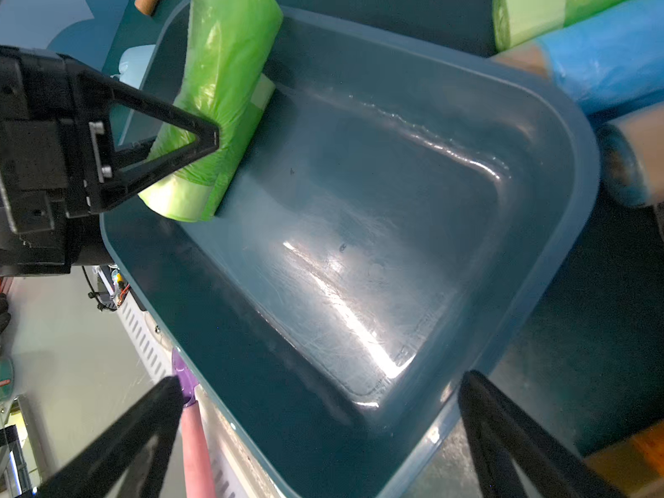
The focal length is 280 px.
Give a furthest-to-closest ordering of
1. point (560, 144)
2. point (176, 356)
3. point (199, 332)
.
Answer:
1. point (176, 356)
2. point (199, 332)
3. point (560, 144)

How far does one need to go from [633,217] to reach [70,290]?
26.11 inches

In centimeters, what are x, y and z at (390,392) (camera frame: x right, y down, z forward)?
(4.3, 10.0, 22.1)

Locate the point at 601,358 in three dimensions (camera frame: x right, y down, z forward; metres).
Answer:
(0.153, 0.058, 0.179)

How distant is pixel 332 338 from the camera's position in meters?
0.242

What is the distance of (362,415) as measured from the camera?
226 millimetres

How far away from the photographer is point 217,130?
16.8cm

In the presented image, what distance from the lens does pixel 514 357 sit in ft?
0.640

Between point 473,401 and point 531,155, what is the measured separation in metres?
0.133

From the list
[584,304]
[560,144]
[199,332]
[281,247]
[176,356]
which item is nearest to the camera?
[560,144]

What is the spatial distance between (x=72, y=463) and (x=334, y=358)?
0.195 metres

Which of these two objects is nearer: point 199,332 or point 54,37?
point 199,332

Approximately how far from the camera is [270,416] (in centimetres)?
20.1

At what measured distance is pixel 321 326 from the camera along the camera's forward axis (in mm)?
246

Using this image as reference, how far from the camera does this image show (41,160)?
10.5 cm

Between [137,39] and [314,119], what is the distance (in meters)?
0.384

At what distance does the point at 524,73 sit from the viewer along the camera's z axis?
134 mm

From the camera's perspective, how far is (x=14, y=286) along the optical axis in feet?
1.736

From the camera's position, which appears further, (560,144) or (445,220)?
(445,220)

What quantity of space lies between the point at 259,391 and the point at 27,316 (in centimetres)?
59.6

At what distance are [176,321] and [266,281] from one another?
8.4 cm

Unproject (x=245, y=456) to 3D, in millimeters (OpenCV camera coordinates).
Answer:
(-85, 187, 273)

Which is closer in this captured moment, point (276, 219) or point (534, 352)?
point (534, 352)
